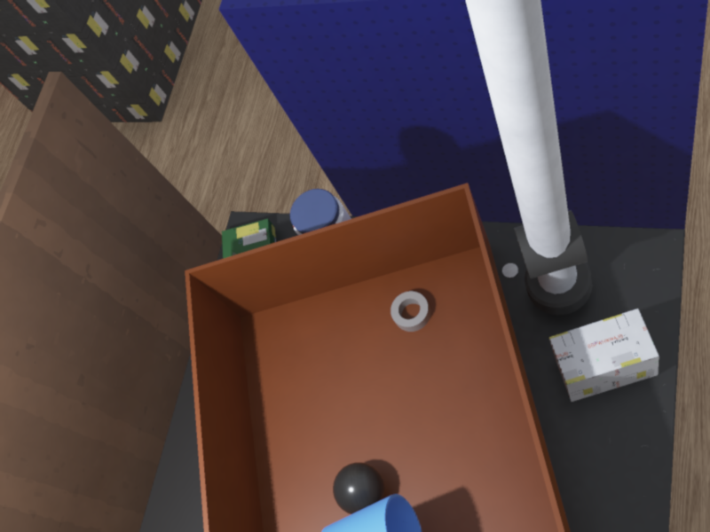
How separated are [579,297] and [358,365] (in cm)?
32.1

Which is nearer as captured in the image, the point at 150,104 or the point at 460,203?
the point at 460,203

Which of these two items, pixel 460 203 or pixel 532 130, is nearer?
pixel 532 130

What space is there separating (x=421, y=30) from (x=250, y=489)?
72.1cm

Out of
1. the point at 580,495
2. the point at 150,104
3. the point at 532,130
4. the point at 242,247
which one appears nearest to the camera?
the point at 532,130

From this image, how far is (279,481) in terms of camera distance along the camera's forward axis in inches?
44.63

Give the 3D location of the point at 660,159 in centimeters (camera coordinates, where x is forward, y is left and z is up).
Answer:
(144.7, -53.8, 18.8)

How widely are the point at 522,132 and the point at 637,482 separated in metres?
0.51

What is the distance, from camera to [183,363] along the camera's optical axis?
1398 mm

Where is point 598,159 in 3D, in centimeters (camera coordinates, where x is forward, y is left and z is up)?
(148.6, -44.0, 19.3)

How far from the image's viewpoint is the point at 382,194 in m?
1.78

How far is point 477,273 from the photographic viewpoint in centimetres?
117.4

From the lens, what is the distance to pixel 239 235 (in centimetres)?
129.7

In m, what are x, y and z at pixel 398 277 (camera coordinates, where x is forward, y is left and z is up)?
(1.210, -0.065, -0.016)

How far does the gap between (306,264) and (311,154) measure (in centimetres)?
140.3

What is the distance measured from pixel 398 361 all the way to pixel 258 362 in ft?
0.70

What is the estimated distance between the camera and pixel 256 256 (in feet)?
3.64

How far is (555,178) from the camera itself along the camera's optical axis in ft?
2.67

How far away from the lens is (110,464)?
1.23 meters

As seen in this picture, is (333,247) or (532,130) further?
(333,247)

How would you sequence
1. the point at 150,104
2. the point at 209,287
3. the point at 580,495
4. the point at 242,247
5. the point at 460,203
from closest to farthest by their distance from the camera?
the point at 580,495 < the point at 460,203 < the point at 209,287 < the point at 242,247 < the point at 150,104

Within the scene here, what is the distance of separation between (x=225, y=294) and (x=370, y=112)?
0.49 meters

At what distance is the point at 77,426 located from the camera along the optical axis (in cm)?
115.2
